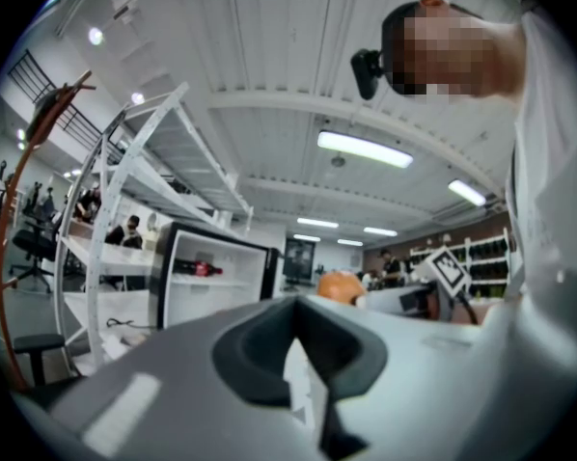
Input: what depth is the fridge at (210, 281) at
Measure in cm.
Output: 50.2 cm
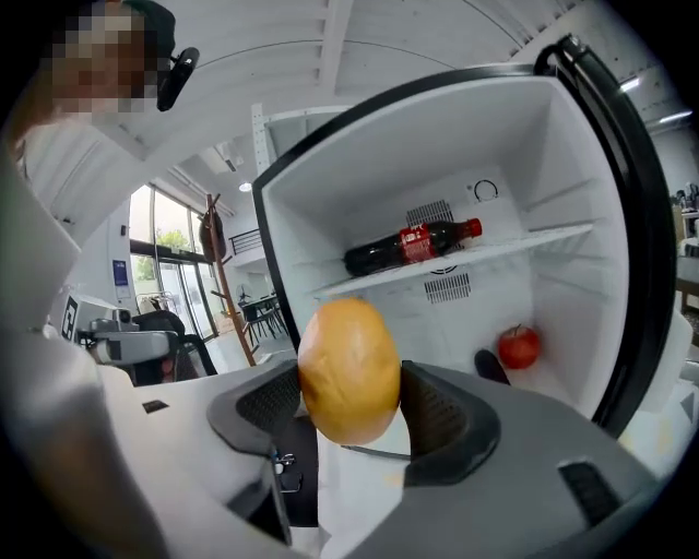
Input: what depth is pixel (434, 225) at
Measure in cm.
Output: 23.4 cm
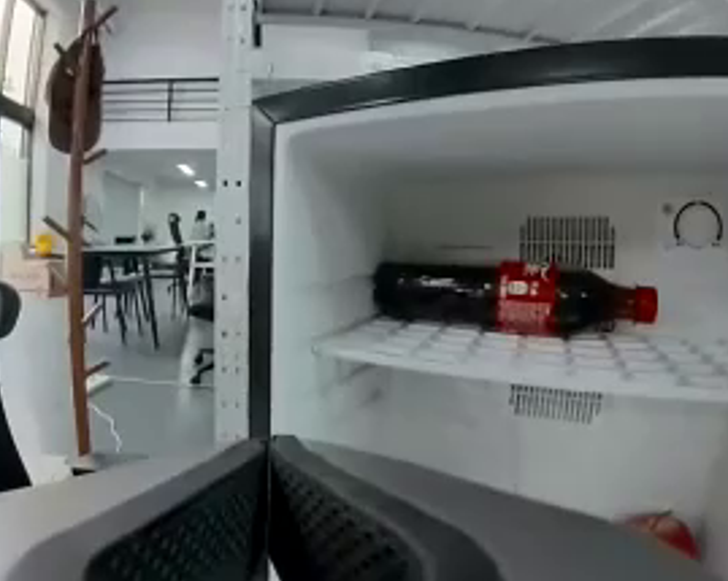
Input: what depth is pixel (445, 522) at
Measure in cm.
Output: 7.6 cm
